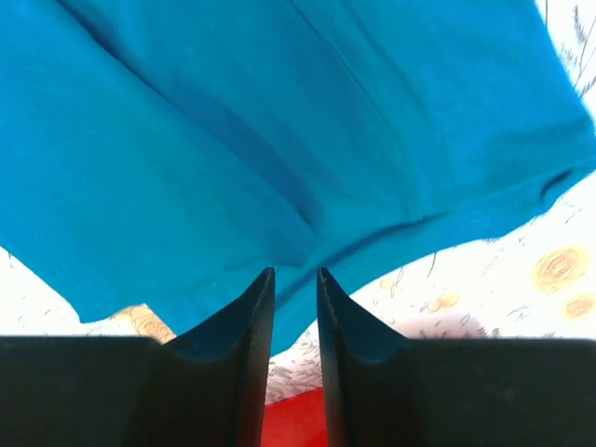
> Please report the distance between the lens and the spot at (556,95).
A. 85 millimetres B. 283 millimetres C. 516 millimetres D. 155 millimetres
D
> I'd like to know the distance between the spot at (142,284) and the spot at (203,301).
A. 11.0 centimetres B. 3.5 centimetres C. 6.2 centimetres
B
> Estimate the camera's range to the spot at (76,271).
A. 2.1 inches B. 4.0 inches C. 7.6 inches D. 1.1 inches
C
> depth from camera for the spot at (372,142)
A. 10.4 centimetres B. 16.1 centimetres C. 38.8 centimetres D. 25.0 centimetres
B
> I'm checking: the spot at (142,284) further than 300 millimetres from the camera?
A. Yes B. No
B
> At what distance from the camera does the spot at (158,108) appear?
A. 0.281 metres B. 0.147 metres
B
